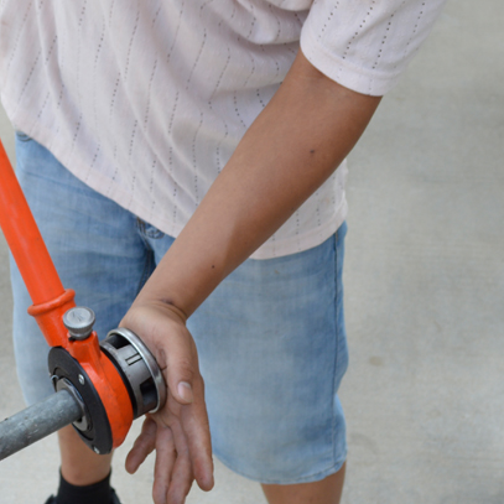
The segment joining the blue jeans shorts seen at (229, 328) and the orange handle seen at (4, 182) has a length of 0.3 metres.
Measured from the camera, the orange handle seen at (4, 182) is 1.3 metres away.
